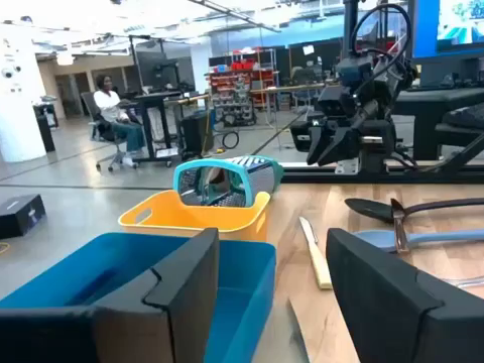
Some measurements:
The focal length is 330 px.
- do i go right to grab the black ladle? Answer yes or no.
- Yes
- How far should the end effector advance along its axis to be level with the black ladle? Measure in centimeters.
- 33.2 cm forward.
